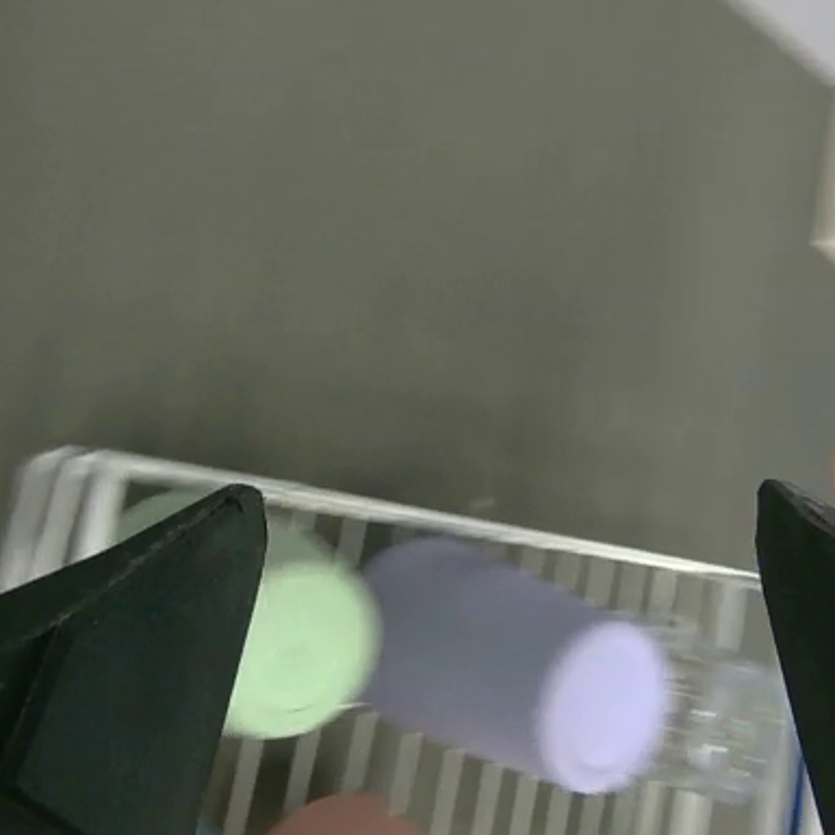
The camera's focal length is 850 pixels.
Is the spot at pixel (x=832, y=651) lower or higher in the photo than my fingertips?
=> lower
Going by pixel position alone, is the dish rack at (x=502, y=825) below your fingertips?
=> yes
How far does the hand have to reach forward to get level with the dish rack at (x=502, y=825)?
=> roughly 39 mm
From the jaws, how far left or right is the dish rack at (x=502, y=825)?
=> left: 1 mm
